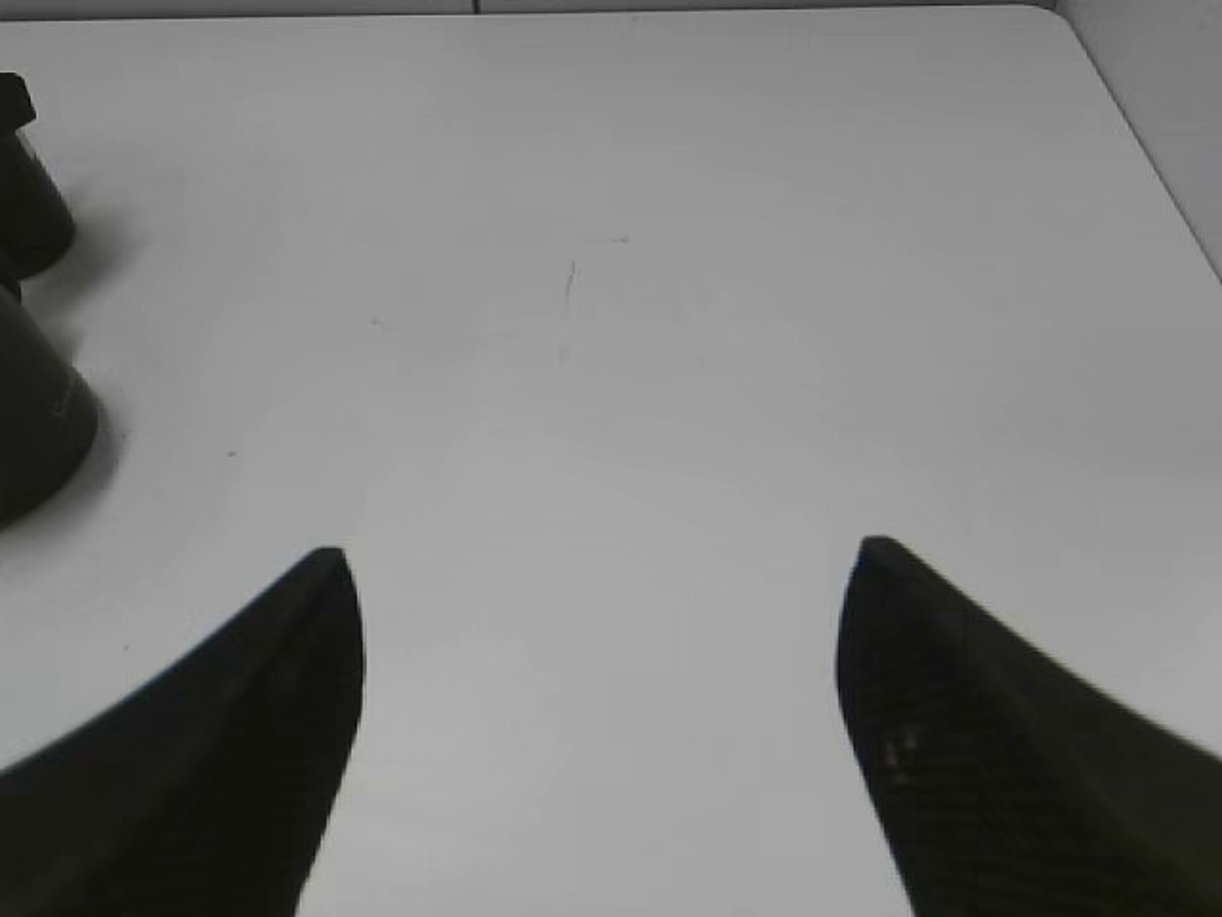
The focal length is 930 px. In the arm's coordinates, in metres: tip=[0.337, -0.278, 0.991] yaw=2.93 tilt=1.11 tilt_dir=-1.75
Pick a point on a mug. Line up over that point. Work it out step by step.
Mug: pixel (31, 413)
Where the gripper would land: below the image
Gap right in the image ≈ -0.226 m
Gap up in the image ≈ 0.180 m
Image right, in the arm's axes = (cos(yaw), sin(yaw)) = (cos(2.93), sin(2.93)) = (-0.978, 0.210)
Image up, in the arm's axes = (-sin(yaw), cos(yaw)) = (-0.210, -0.978)
Move = gap right * image right + gap up * image up = -0.226 * (-0.978, 0.210) + 0.180 * (-0.210, -0.978) = (0.183, -0.224) m
Goal = tip + move = (0.337, -0.278) + (0.183, -0.224) = (0.520, -0.502) m
Length of the move = sqrt(0.183^2 + (-0.224)^2) = 0.289 m
Lined up to begin with (within 0.02 m)? 0.289 >= 0.02, so no
